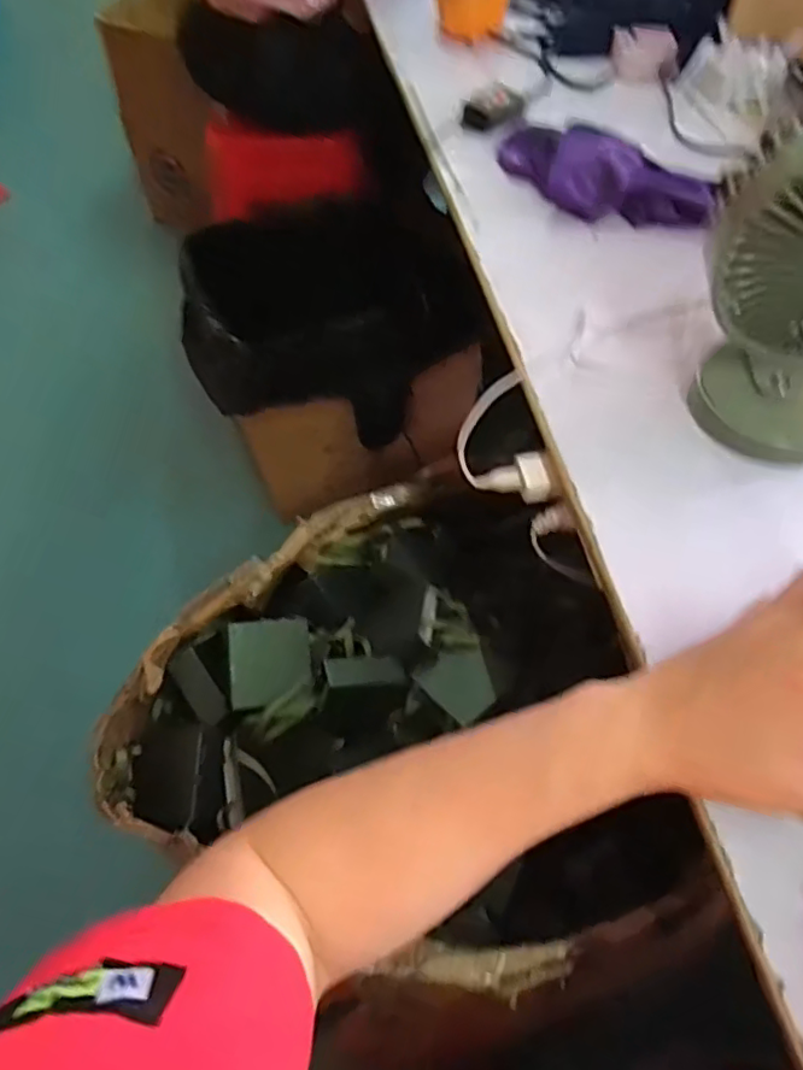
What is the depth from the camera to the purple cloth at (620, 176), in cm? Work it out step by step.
Edge pixels: (509, 133), (703, 227)
Actual size across the line of sight: about 23.3 cm
Size in pixels = sqrt((703 - 509)^2 + (227 - 133)^2) = 216 px
Focal length: about 690 px
Distance from the camera = focal length * actual size / size in pixels = 690 * 23.3 / 216 = 74.4 cm
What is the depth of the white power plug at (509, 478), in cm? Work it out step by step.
Edge pixels: (472, 482), (554, 483)
Actual size across the line of sight: about 6.8 cm
Size in pixels = sqrt((554 - 472)^2 + (483 - 482)^2) = 82 px
Distance from the camera = focal length * actual size / size in pixels = 690 * 6.8 / 82 = 57.2 cm
